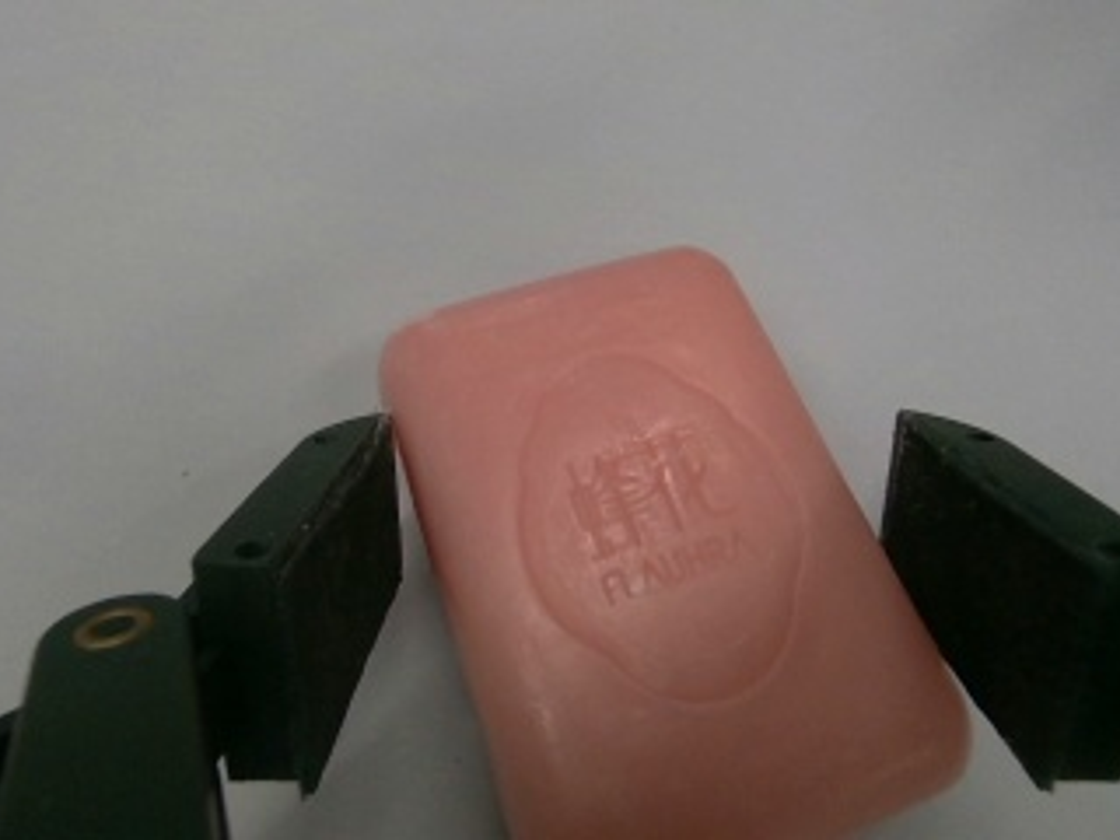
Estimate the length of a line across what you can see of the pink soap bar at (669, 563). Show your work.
Real span ~ 4.9 cm
Edges: (454, 626), (854, 510)
Apparent span = sqrt((854 - 454)**2 + (626 - 510)**2) = 416 px
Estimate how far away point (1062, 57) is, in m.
0.165
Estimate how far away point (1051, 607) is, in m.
0.068
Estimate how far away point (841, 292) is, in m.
0.138
